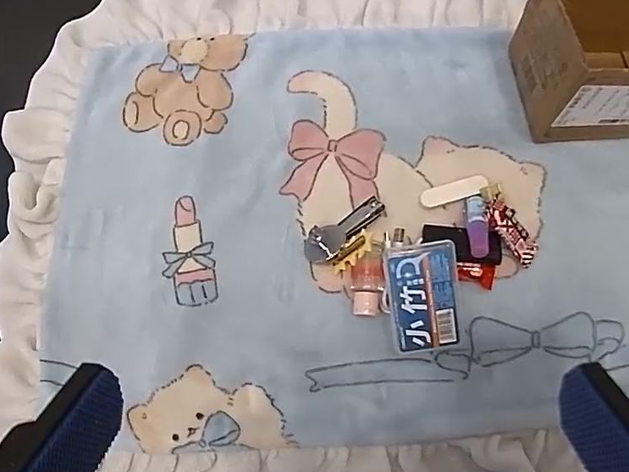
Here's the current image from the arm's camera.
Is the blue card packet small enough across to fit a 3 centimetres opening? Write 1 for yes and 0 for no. 0
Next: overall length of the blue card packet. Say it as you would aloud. eight centimetres
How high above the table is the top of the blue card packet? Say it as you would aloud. five centimetres
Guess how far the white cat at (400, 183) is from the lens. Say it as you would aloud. forty-six centimetres
